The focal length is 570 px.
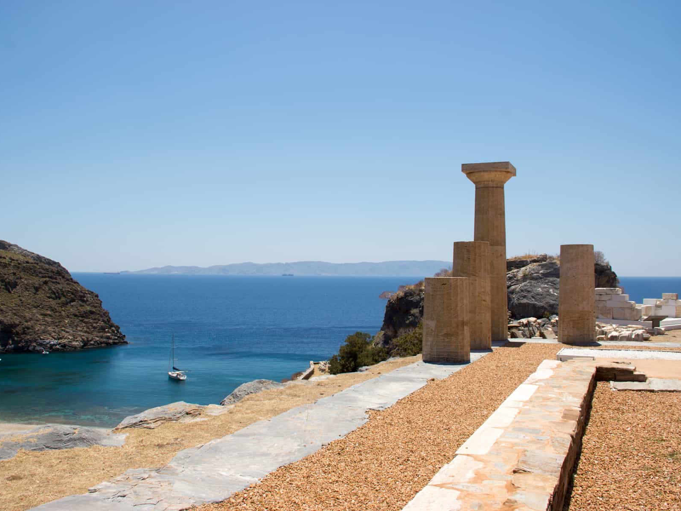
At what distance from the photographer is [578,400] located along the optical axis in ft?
23.4

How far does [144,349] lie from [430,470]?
62770 millimetres

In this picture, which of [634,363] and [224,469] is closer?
[224,469]

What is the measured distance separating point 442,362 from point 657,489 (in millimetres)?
7922

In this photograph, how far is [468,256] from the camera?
49.9ft

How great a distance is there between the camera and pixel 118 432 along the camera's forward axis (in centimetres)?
843

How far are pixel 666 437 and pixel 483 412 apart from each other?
7.24 ft

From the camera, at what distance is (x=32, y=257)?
7944cm

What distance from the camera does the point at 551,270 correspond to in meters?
24.7

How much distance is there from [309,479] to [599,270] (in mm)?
24105

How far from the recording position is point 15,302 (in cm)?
6201

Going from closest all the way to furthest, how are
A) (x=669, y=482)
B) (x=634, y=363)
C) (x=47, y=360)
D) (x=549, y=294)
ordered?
(x=669, y=482) → (x=634, y=363) → (x=549, y=294) → (x=47, y=360)

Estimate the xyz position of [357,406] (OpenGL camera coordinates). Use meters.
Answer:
(0.25, -2.23, -8.48)

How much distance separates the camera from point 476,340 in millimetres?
14958

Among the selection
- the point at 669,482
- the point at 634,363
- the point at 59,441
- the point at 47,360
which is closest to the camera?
the point at 669,482

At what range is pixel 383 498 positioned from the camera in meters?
4.80

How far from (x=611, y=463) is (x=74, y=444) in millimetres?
6561

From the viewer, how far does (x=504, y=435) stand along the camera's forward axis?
5.58 m

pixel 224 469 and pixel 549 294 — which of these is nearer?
pixel 224 469

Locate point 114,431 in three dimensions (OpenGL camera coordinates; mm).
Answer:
(-3379, -2629, -8573)

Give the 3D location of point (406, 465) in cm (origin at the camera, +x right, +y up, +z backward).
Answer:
(65, -208, -566)

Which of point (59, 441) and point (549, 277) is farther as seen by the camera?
point (549, 277)

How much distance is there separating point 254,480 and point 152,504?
0.99m
